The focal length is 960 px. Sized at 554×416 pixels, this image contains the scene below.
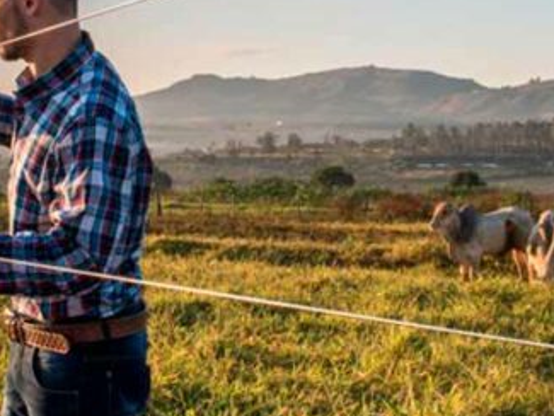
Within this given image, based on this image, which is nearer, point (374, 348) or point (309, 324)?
point (374, 348)

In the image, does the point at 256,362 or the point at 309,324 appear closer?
the point at 256,362

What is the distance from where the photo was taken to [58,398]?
242cm

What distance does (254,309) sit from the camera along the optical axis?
8769 mm

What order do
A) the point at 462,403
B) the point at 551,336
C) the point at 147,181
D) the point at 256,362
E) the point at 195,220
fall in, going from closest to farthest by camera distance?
1. the point at 147,181
2. the point at 462,403
3. the point at 256,362
4. the point at 551,336
5. the point at 195,220

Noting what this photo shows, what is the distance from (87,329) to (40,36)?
30.3 inches

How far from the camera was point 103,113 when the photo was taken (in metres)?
2.30

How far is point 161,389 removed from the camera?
5629 mm

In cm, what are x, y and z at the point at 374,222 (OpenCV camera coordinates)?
(248, 32, 2611)

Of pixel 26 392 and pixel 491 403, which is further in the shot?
pixel 491 403

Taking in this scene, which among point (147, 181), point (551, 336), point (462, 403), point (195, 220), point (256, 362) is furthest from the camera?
point (195, 220)

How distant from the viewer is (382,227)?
24.0 metres

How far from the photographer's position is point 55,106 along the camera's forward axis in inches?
93.6

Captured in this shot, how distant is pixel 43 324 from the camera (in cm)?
245

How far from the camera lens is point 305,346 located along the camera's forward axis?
6.68m

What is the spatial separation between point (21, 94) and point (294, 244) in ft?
51.2

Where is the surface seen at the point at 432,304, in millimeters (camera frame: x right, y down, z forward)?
(1447, 892, 9626)

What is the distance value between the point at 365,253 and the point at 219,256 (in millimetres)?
3061

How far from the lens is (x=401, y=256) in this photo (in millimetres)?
16802

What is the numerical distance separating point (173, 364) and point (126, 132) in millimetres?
3958

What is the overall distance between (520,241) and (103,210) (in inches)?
566

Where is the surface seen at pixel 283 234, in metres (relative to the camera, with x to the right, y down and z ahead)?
(0.09, 0.54, 21.36)

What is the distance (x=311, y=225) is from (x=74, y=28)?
2181 cm
